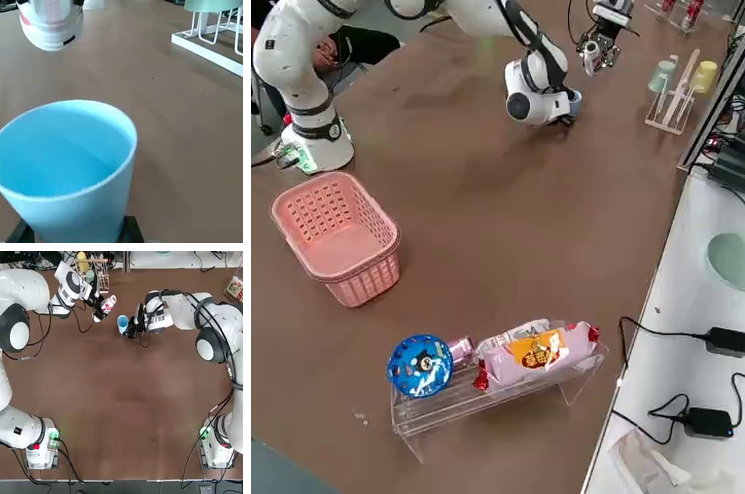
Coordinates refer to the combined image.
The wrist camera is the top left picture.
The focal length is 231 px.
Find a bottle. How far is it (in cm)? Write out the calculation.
Position in the image: (50, 23)
Endpoints: (21, 25), (82, 25)
Apparent size = 82 - 21 = 61 px
Real size ≈ 6.3 cm
Distance = focal length × real size / apparent size = 231 × 6.3 / 61 = 23.9 cm
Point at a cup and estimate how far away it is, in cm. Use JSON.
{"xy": [60, 172], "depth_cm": 16.7}
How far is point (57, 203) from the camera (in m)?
0.091
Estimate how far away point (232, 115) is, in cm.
25.3
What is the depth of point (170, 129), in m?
0.246
